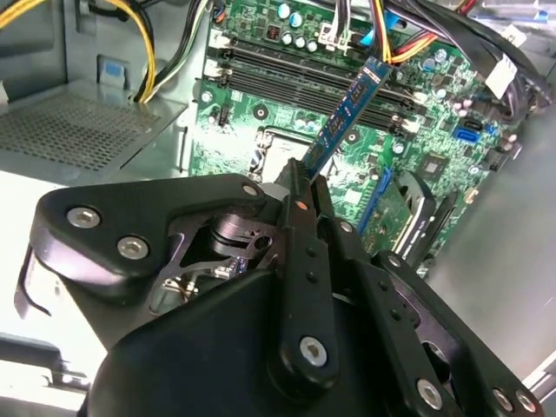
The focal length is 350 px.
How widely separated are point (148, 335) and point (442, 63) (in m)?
0.262

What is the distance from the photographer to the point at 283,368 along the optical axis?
6.2cm

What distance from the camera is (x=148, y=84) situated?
24.4 centimetres

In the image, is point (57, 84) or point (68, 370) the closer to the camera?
point (68, 370)

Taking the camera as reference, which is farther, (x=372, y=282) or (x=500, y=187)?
(x=500, y=187)

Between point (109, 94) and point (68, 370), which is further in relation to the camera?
point (109, 94)

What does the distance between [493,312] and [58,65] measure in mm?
376

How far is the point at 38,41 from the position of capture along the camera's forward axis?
23.4 cm

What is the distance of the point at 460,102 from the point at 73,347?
0.902ft

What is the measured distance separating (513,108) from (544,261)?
0.099m

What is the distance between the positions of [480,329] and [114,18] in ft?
1.181

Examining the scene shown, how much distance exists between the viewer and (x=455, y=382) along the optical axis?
3.56 inches

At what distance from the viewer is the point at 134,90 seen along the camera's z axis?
278mm

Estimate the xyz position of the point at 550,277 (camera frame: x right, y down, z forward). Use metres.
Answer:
(0.170, 0.045, 0.211)

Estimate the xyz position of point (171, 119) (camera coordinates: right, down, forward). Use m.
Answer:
(-0.076, -0.062, 0.247)

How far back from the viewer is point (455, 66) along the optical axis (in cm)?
24.4

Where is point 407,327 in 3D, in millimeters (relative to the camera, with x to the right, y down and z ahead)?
(32, 30, 84)

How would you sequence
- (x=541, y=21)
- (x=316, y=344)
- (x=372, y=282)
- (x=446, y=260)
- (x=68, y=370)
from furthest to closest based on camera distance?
1. (x=446, y=260)
2. (x=68, y=370)
3. (x=541, y=21)
4. (x=372, y=282)
5. (x=316, y=344)

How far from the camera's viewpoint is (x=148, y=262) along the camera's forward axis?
0.072 metres

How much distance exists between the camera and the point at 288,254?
0.300 feet

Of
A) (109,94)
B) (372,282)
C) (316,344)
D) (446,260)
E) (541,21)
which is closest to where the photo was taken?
(316,344)

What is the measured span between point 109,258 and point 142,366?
0.075ft

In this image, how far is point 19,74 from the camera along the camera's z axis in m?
0.222
